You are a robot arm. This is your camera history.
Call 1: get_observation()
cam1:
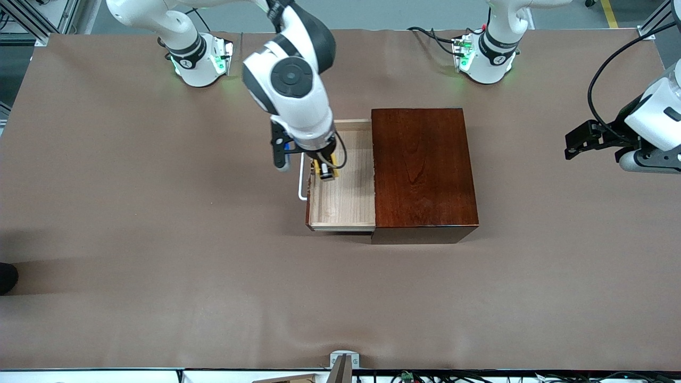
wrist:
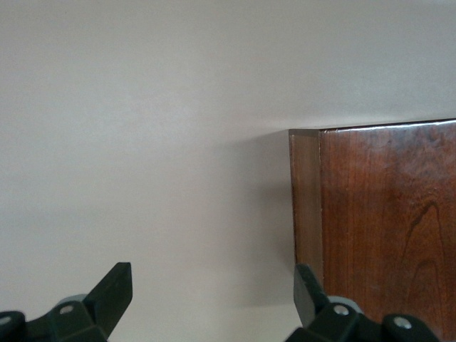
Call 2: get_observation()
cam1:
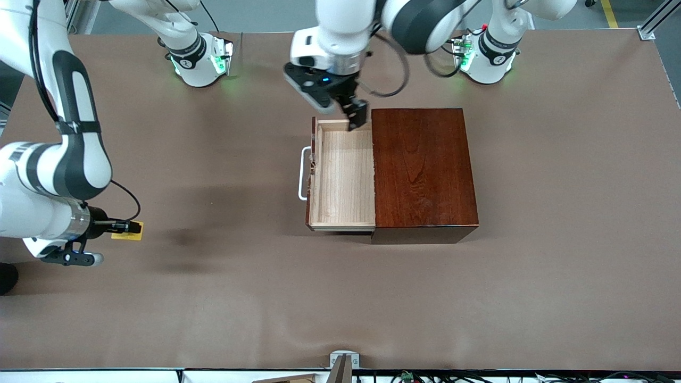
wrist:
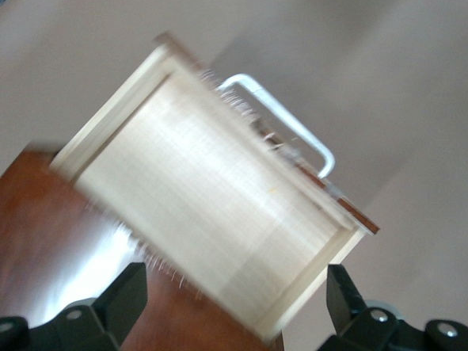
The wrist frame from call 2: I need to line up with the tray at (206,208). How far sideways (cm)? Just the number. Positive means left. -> 5.4
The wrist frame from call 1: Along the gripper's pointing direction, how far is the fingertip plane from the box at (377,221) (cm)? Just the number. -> 23.0
